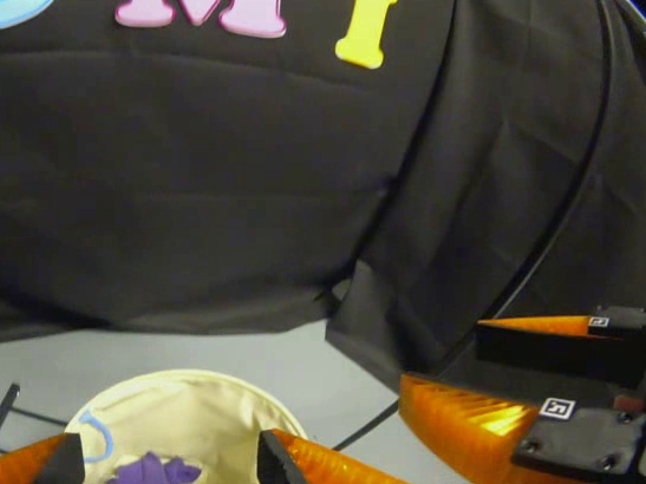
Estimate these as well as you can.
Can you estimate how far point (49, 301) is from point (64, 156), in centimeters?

53.3

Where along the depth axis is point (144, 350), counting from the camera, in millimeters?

1097

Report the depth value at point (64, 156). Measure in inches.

24.3

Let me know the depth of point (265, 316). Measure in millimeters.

1339

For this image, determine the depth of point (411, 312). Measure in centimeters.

133.3

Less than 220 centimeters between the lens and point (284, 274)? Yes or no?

yes

